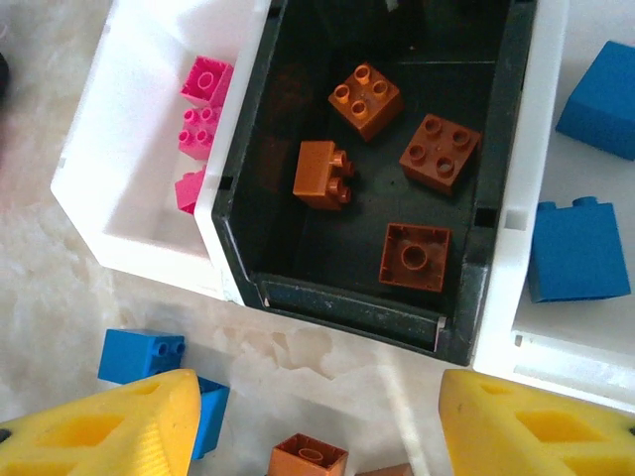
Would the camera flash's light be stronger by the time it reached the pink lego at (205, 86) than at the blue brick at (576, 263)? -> no
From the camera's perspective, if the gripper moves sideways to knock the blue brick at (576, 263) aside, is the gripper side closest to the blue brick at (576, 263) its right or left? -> right
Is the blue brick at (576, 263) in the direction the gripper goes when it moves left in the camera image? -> no
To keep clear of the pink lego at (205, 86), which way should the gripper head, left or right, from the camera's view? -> right
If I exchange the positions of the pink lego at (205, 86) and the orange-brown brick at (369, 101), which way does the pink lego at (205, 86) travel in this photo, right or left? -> right
